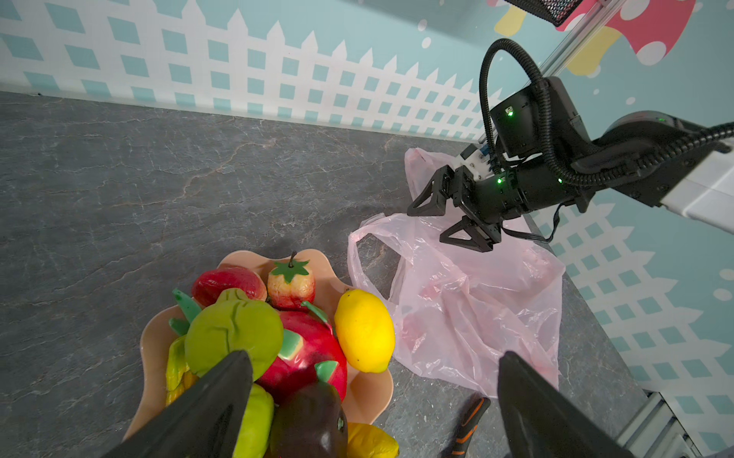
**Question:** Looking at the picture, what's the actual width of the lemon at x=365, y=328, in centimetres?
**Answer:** About 6.3 cm.

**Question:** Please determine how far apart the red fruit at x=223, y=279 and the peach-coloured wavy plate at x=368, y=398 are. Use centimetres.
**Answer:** About 20.3 cm.

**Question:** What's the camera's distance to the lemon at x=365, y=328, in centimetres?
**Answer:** About 27.5 cm.

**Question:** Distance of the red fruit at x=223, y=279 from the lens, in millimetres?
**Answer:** About 259 mm.

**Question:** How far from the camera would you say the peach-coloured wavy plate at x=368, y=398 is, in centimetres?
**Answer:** About 29.5 cm.

